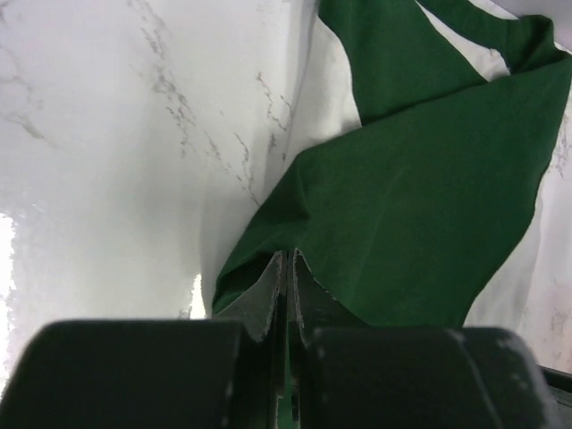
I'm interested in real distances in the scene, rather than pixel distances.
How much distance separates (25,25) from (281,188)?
122 millimetres

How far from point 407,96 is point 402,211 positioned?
0.071 m

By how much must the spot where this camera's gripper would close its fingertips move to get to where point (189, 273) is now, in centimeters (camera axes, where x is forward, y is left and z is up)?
(2.7, 4.9, -1.1)

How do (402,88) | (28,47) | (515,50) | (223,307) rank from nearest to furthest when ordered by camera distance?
(28,47) → (223,307) → (402,88) → (515,50)

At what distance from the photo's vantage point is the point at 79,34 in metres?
0.140

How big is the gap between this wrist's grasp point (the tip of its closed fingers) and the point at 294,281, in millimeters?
42

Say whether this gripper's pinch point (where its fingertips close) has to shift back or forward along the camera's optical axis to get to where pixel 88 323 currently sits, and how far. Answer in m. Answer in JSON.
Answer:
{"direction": "back", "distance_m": 0.115}

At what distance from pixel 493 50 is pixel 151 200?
0.853 ft

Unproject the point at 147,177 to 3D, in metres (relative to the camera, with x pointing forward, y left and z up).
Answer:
(0.160, 0.066, 0.018)

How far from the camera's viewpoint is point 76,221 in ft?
0.489

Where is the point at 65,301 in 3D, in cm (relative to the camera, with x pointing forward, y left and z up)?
(15.2, 9.9, -3.7)

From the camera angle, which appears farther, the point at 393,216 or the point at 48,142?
the point at 393,216

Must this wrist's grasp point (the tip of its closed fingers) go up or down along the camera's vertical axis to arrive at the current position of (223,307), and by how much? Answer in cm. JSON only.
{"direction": "down", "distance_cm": 2.8}

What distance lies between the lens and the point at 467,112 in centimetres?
23.8

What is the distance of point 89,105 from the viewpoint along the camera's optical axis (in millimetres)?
145

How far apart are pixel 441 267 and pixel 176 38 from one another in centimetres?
21.9

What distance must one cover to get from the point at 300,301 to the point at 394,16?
177mm

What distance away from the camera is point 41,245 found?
0.144 meters

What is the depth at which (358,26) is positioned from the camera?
0.184 metres

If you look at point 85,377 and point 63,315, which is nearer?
point 85,377

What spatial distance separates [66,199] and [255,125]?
9.3 cm

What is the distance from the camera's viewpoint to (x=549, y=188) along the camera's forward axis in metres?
0.327

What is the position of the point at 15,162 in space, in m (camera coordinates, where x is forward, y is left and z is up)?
(0.136, 0.109, 0.021)

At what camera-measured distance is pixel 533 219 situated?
0.292 m

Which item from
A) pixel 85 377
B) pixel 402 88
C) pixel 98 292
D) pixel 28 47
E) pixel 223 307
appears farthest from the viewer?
pixel 402 88

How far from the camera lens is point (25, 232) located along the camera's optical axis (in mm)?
141

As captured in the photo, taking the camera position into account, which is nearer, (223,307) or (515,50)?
(223,307)
